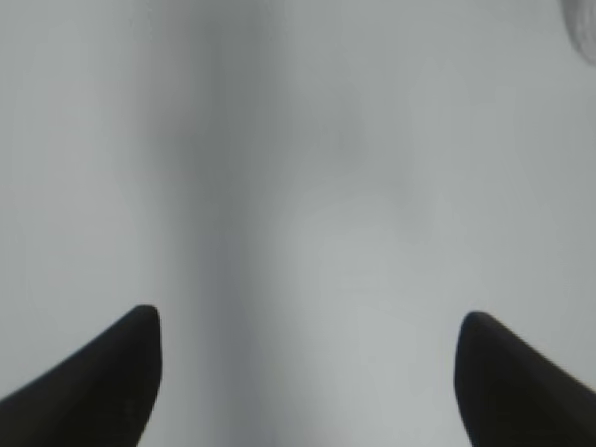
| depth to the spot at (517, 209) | 0.297 meters |
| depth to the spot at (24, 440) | 0.069 meters |
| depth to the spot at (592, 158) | 0.293 meters |
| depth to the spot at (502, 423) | 0.098 meters |
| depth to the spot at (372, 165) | 0.301 meters |
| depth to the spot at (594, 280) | 0.296 meters |
